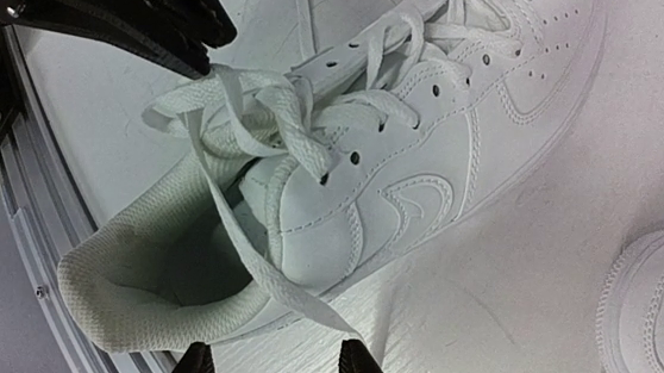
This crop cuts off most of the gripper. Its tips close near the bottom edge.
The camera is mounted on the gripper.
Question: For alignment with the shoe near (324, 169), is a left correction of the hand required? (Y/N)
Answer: N

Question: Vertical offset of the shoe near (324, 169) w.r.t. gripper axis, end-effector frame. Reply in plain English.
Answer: Around 0.032m up, I think.

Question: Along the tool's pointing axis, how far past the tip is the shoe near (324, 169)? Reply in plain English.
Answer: Something like 0.038m.

